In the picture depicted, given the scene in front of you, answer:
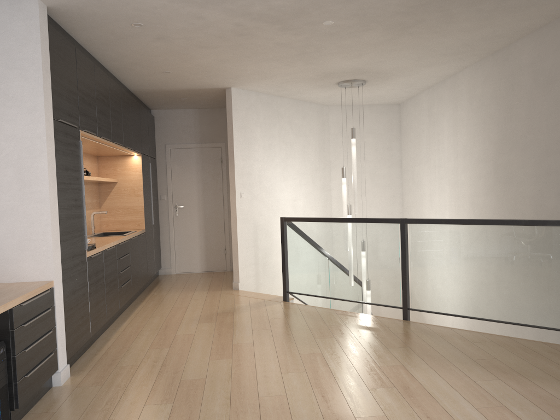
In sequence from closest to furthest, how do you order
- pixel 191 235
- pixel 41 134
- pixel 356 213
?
1. pixel 41 134
2. pixel 356 213
3. pixel 191 235

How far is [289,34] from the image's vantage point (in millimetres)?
4296

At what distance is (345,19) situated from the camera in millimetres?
3972

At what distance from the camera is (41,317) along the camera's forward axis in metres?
3.18

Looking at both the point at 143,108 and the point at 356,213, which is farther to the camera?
the point at 143,108

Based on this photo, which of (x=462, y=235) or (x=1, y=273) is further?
(x=462, y=235)

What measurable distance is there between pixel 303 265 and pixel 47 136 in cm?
311

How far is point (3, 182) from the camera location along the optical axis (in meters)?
3.35

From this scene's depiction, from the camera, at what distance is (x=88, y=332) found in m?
4.12

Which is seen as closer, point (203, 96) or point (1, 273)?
point (1, 273)

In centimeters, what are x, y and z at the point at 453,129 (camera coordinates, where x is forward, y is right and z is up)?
(625, 223, 103)

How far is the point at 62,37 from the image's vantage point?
377cm

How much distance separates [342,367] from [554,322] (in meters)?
1.82

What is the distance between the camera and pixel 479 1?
145 inches

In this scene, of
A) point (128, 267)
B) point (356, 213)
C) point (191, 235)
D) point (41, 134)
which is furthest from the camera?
point (191, 235)

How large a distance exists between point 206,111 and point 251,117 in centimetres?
154

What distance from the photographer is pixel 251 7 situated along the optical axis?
3.65 metres

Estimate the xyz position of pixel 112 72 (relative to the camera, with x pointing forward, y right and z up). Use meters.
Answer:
(5.40, -1.86, 1.53)

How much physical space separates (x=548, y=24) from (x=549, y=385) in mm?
3064

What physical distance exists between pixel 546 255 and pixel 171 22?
357 centimetres

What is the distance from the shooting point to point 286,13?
3.79m

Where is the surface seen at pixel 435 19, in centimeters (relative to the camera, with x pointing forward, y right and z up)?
(407, 130, 159)

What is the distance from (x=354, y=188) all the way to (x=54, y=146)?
3800 mm
